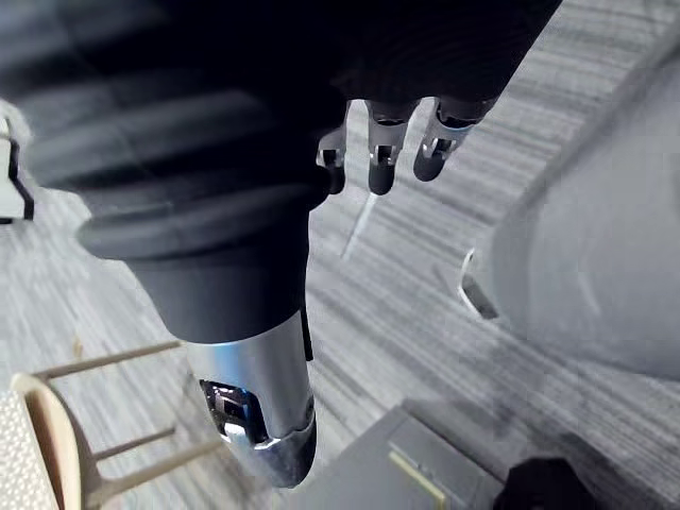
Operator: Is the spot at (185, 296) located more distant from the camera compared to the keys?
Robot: Can't see any keys.
Operator: What's the 3D distance the spot at (363, 447) to the spot at (635, 61)?
Robot: 65.9 cm.
Operator: The wooden chair — depth?
Robot: 55.3 cm.
Operator: From the camera, how far is the spot at (29, 432)?
Robot: 53.6 cm.
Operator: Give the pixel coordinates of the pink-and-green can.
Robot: Not in view.
